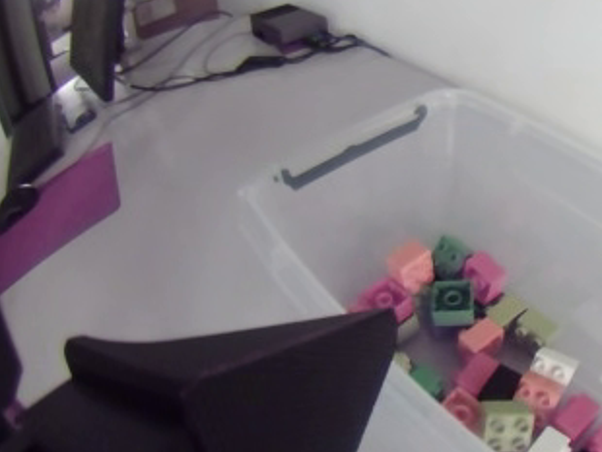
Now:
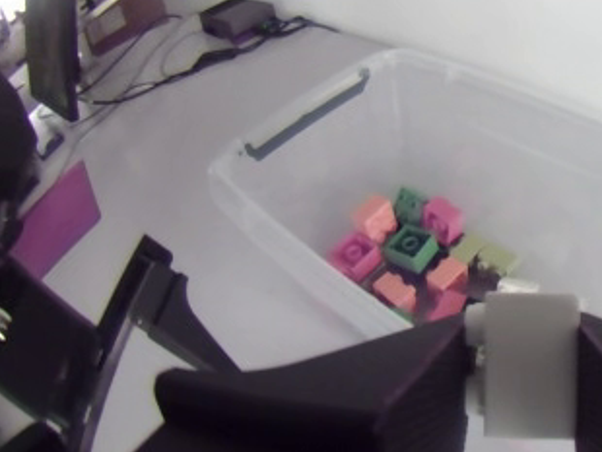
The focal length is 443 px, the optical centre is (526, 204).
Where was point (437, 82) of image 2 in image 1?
[499, 132]
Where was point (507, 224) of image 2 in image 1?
[553, 291]
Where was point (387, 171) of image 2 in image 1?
[428, 215]
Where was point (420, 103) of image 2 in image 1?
[476, 151]
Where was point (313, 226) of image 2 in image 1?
[343, 264]
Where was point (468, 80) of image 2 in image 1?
[534, 135]
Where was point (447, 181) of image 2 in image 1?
[494, 237]
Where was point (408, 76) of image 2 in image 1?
[467, 120]
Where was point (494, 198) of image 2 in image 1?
[542, 263]
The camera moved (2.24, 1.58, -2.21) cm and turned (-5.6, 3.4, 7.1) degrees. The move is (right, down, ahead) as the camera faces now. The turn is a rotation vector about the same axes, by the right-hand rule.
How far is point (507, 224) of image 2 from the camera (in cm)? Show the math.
Same point in image 1: (553, 291)
Lens distortion: small
With the camera's turn undone = (553, 291) rotated by (5.6, -3.4, -7.1) degrees = (534, 244)
Shift in x = 534 - 507 = 27 px
Pixels from centre = 534 - 526 = 8 px
Depth = (focal length × move right - pixels from centre × move ahead) / shift = (443 × 2.24 - 8 × (-2.21)) / 27 = (992.32 - (-17.68)) / 27 = 1010 / 27 = 37.4 cm
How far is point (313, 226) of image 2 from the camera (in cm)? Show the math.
Same point in image 1: (343, 264)
Lens distortion: too large to triangulate
Depth by eye ≈ 33.0 cm
